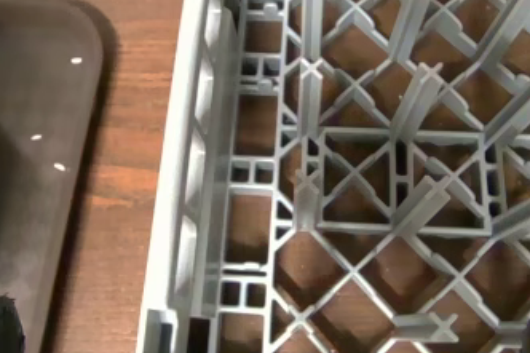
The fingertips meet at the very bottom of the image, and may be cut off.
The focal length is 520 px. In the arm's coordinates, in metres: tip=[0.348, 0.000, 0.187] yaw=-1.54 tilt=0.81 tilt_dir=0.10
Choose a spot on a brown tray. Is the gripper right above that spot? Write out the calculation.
Brown tray: at (10, 50)
Where the gripper would land: (291, 351)
Offset right in the picture ≈ -0.186 m
Offset up in the picture ≈ 0.185 m
Picture right, in the arm's axes = (cos(yaw), sin(yaw)) = (cos(-1.54), sin(-1.54)) = (0.031, -1.000)
Picture up, in the arm's axes = (-sin(yaw), cos(yaw)) = (1.000, 0.031)
Move = offset right × picture right + offset up × picture up = -0.186 × (0.031, -1.000) + 0.185 × (1.000, 0.031) = (0.179, 0.192) m
Target = tip + move = (0.348, 0.000) + (0.179, 0.192) = (0.527, 0.192) m
Length of the move = √(0.179² + 0.192²) = 0.262 m
Lined up (within 0.02 m)? 0.262 ≥ 0.02, so no
